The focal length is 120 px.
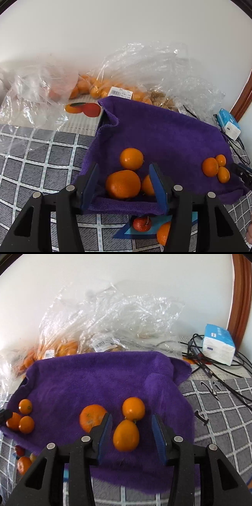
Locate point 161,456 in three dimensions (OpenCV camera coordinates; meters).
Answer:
(0.023, 0.051, 0.066)

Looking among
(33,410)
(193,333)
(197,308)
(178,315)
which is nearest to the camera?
(33,410)

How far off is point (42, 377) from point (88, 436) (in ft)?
0.87

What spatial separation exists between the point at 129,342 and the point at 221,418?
23.9cm

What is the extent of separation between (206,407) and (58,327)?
421mm

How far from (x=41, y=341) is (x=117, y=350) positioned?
0.28m

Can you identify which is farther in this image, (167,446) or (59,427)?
(59,427)

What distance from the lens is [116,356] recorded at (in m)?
0.23

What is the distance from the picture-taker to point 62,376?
0.25m

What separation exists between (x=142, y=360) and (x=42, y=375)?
0.25 meters

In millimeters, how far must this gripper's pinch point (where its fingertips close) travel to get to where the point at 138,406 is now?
27

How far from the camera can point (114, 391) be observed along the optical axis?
0.673 feet

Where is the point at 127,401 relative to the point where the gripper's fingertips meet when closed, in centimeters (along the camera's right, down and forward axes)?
(-0.5, -1.4, 3.2)

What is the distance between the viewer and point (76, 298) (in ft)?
0.86

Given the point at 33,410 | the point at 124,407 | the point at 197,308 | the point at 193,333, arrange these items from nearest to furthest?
1. the point at 124,407
2. the point at 33,410
3. the point at 197,308
4. the point at 193,333

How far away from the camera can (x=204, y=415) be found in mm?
147

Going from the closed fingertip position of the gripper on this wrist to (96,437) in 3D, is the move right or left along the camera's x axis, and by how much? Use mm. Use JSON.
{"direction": "left", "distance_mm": 29}

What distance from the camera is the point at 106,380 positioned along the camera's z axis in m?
0.23

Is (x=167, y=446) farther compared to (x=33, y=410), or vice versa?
(x=33, y=410)

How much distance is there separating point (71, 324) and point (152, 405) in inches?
12.32

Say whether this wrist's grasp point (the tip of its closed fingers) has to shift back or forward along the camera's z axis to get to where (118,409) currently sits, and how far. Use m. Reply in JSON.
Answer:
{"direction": "forward", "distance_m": 0.051}

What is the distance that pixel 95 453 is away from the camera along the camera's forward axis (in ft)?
0.21

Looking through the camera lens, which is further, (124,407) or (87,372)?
(87,372)

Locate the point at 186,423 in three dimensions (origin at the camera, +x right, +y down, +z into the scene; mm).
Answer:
(77, 56, 133)

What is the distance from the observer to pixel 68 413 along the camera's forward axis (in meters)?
0.18

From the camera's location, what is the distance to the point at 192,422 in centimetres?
14.2

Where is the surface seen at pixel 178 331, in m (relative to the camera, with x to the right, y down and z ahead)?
(0.170, -0.164, 0.346)
